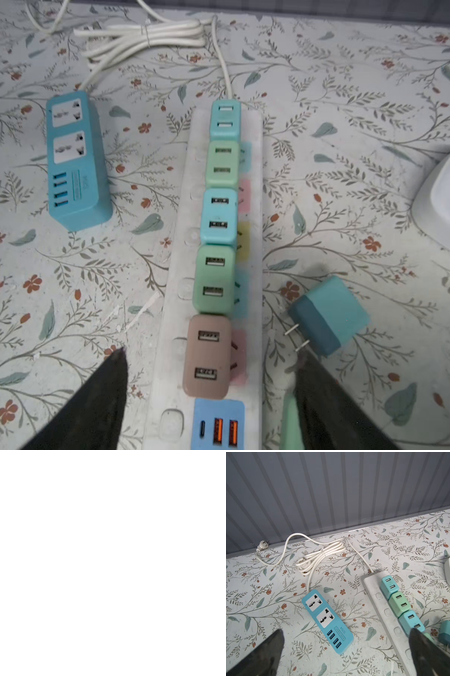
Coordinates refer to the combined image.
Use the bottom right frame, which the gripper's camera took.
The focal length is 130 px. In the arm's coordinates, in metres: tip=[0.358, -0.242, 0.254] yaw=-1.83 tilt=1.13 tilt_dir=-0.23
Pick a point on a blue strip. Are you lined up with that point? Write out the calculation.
Blue strip: at (327, 618)
Spot straight below the gripper: (352, 657)
Error right in the image ≈ -0.056 m
Error up in the image ≈ 0.072 m
Image right, in the arm's axes = (cos(yaw), sin(yaw)) = (cos(-1.83), sin(-1.83)) = (-0.256, -0.967)
Image up, in the arm's axes = (-sin(yaw), cos(yaw)) = (0.967, -0.256)
Move = error right × image right + error up × image up = -0.056 × (-0.256, -0.967) + 0.072 × (0.967, -0.256) = (0.084, 0.036) m
New position = tip + move = (0.358, -0.242) + (0.084, 0.036) = (0.442, -0.206) m
Distance to move = √(0.084² + 0.036²) = 0.091 m
Lined up (within 0.02 m)? 0.091 ≥ 0.02, so no
